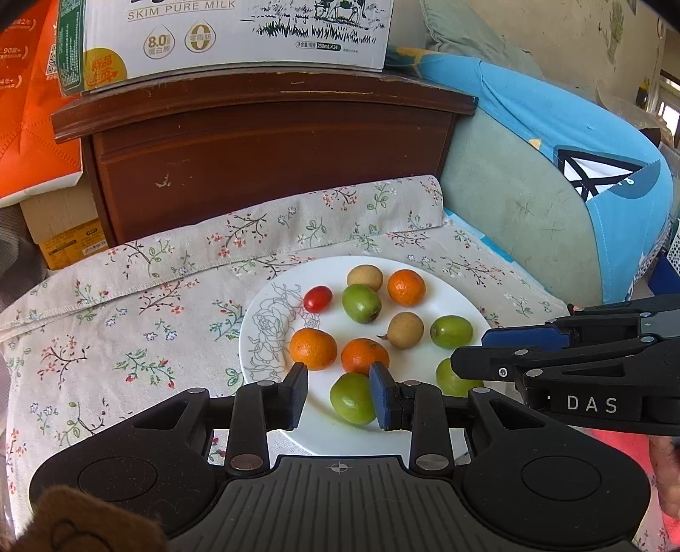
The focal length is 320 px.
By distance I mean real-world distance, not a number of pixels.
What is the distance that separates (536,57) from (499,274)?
969 millimetres

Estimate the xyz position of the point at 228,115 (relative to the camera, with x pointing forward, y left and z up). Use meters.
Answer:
(0.239, 0.100, 0.160)

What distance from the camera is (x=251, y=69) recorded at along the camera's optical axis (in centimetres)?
23.3

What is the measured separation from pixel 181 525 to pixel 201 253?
26.8 centimetres

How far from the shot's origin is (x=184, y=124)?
224 mm

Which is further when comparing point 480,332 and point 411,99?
point 411,99

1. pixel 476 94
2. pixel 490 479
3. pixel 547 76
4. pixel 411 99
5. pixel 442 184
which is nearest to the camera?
pixel 490 479

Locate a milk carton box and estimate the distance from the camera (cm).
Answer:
(238,34), 22.0 cm

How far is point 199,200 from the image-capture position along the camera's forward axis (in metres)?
0.281

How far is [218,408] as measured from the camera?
0.089 m

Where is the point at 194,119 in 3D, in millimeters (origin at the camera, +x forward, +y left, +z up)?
(225, 128, 151)

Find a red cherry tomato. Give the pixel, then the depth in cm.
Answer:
(317, 298), 24.6 cm

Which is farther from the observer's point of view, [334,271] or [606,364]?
[334,271]

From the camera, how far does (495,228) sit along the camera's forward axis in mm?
397

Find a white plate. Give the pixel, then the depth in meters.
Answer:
[442, 293], 0.283 meters

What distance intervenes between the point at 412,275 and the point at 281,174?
17.0 cm

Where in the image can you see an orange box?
(30, 106)

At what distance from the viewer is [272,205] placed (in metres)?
0.303

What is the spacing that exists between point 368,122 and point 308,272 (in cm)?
18.8

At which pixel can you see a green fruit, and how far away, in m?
(351, 398), 0.175 m

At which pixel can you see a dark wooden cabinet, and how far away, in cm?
[272,161], 29.5 cm

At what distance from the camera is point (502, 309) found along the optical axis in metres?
0.300

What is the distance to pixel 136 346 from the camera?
8.23 inches
